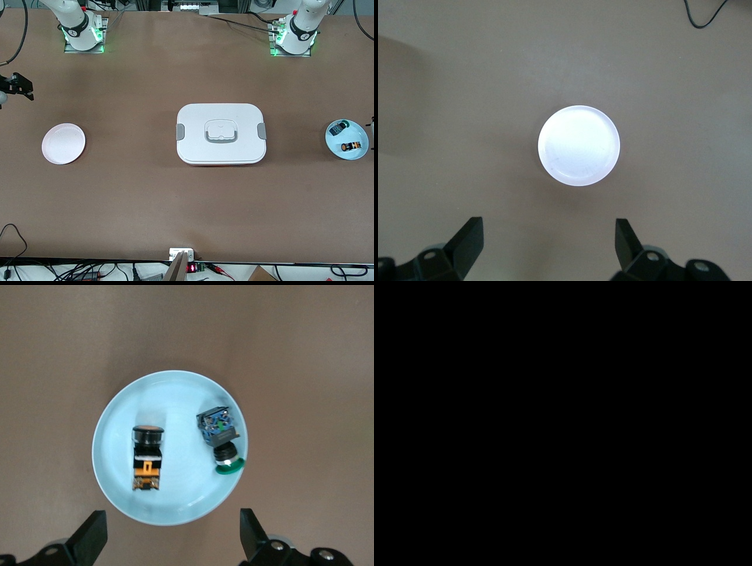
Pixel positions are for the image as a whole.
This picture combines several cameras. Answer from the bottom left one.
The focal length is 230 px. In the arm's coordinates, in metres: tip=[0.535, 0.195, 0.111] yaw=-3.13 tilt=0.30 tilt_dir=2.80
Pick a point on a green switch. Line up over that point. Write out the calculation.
Green switch: pixel (222, 440)
Where the gripper would land: (157, 471)
Error right in the picture ≈ 0.078 m
Error up in the picture ≈ 0.027 m
Picture right, in the arm's axes = (cos(yaw), sin(yaw)) = (cos(-3.13), sin(-3.13)) = (-1.000, -0.012)
Picture up, in the arm's axes = (-sin(yaw), cos(yaw)) = (0.012, -1.000)
Move = error right · picture right + error up · picture up = 0.078 · (-1.000, -0.012) + 0.027 · (0.012, -1.000) = (-0.078, -0.028) m
Target = tip + move = (0.535, 0.195) + (-0.078, -0.028) = (0.457, 0.167) m
Length of the move = √((-0.078)² + (-0.028)²) = 0.083 m
Lined up before moving (within 0.02 m)? 0.083 ≥ 0.02, so no
